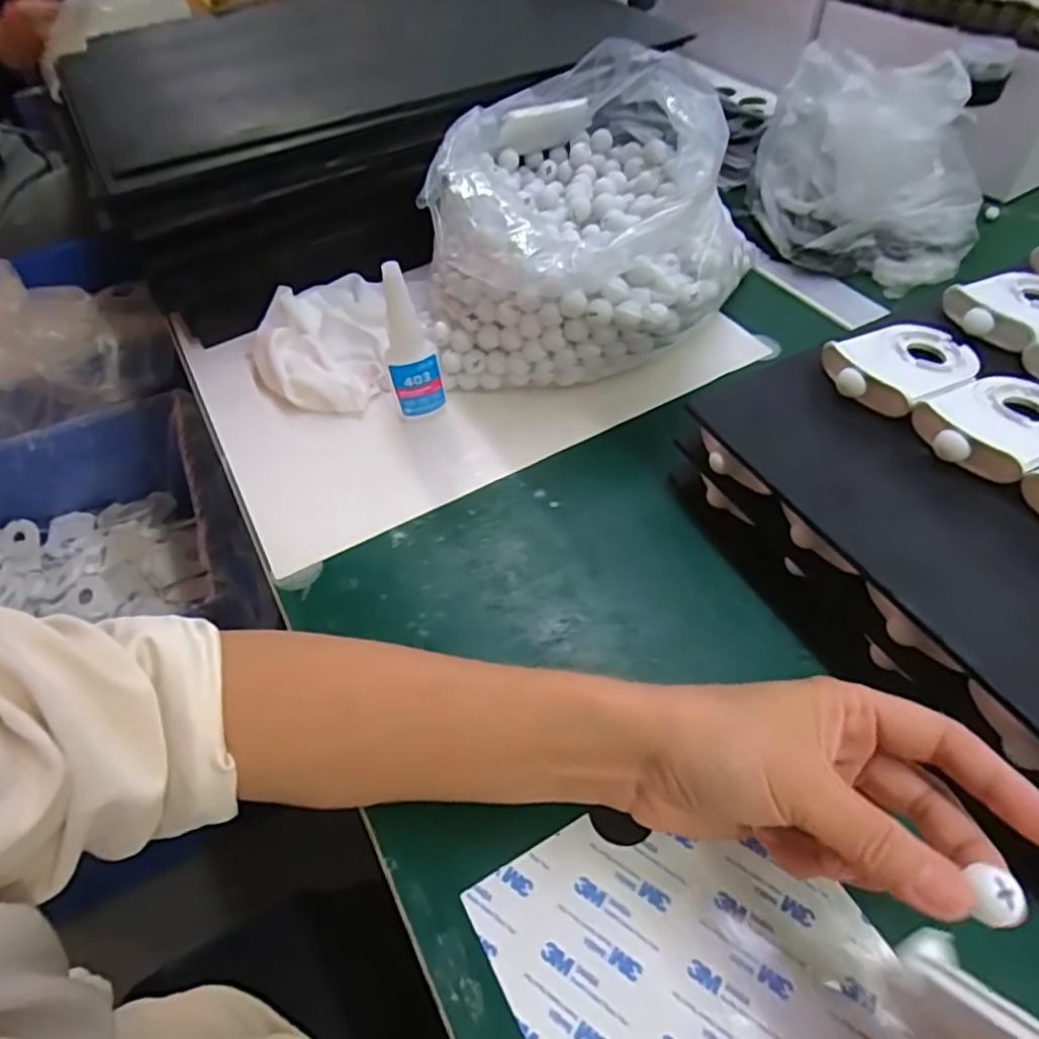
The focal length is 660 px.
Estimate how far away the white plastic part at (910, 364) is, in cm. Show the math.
Opposite edges: (836, 388), (974, 351)
True size ≈ 7.9 cm
Size in the image = √((974 - 836)² + (388 - 351)²) = 143 px
Depth = focal length × true size / size in the image = 660 × 7.9 / 143 = 36.5 cm
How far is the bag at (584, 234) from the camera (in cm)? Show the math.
Opposite edges: (598, 44), (596, 381)
True size ≈ 24.2 cm
Size in the image = √((598 - 596)² + (381 - 44)²) = 337 px
Depth = focal length × true size / size in the image = 660 × 24.2 / 337 = 47.4 cm
